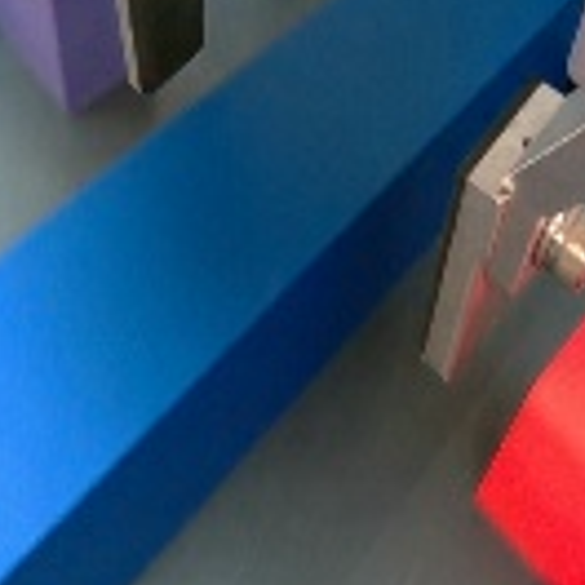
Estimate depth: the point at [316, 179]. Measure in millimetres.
Roughly 132 mm.
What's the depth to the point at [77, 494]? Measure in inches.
It's roughly 4 in from the lens.
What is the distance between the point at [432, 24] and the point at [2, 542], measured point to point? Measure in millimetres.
approx 121 mm
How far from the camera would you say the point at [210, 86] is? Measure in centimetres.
About 20 cm from the camera.
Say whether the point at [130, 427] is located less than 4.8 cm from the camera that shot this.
No.
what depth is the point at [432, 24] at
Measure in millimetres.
It's roughly 159 mm from the lens.
